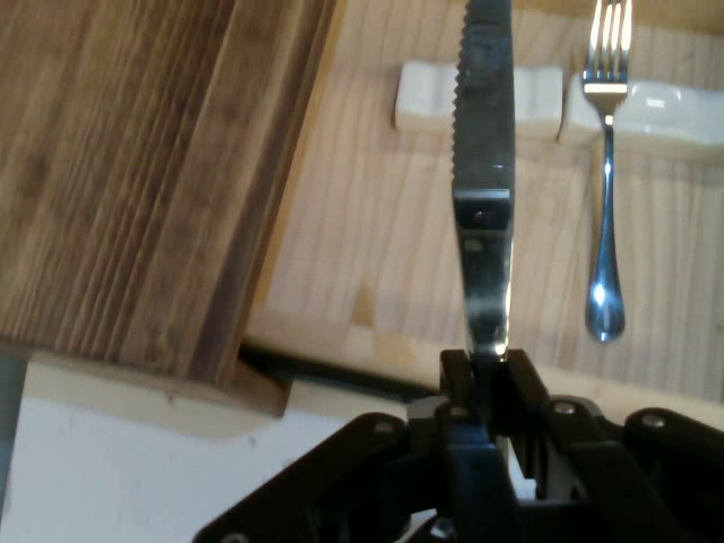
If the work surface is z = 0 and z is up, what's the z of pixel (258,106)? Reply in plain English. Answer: It's 0.110 m up.
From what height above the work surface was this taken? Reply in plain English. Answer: The camera is at 0.410 m.
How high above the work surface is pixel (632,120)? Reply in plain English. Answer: Its height is 0.020 m.
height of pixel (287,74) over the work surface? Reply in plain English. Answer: It's 0.110 m up.
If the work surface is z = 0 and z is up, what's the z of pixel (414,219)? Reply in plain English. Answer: Its height is 0.000 m.
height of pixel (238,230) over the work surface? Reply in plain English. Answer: Its height is 0.111 m.
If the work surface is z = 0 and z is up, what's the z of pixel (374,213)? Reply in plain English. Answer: Its height is 0.000 m.
